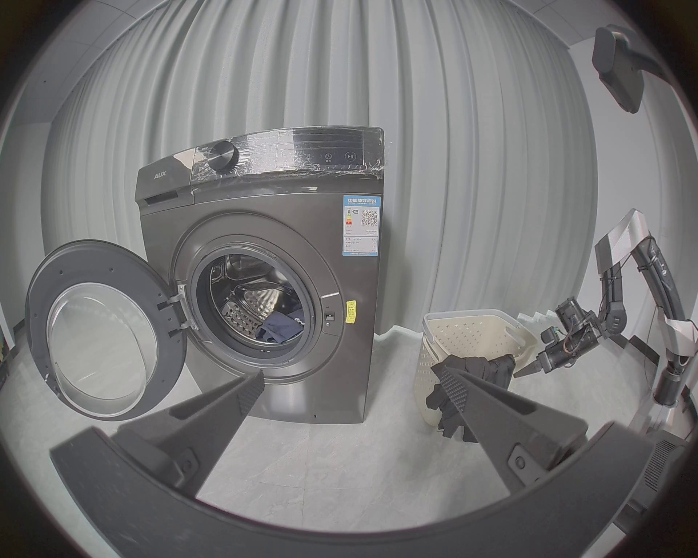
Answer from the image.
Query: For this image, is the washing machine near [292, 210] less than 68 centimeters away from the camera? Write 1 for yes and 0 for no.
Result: 1
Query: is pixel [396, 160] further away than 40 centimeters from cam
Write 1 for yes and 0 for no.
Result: 1
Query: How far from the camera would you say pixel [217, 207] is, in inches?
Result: ~12.3 inches.
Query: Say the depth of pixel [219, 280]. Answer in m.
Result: ~0.655 meters.
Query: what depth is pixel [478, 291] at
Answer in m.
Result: ~1.004 meters.
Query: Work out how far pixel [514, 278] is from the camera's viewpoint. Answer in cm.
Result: ~103.7 centimeters.
